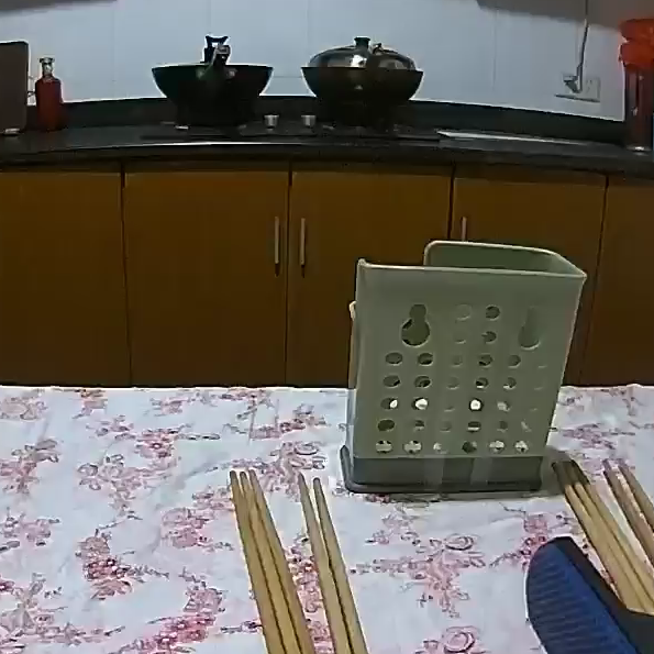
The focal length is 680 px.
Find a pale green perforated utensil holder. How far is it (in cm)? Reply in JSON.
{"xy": [463, 374], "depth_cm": 37.0}
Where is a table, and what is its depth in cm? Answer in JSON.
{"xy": [29, 518], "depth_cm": 36.9}
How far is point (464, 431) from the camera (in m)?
0.385
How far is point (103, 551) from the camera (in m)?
0.342
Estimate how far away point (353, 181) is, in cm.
146.4
